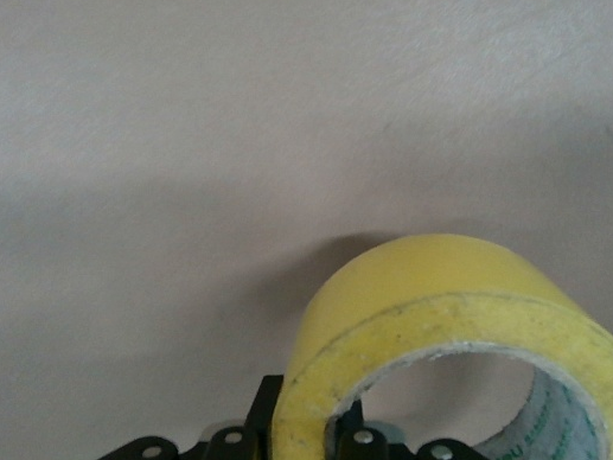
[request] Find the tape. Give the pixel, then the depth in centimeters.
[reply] [453, 286], 11 cm
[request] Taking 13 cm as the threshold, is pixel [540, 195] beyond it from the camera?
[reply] Yes.
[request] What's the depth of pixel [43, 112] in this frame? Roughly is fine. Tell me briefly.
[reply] The distance from the camera to pixel [43, 112] is 18 cm.
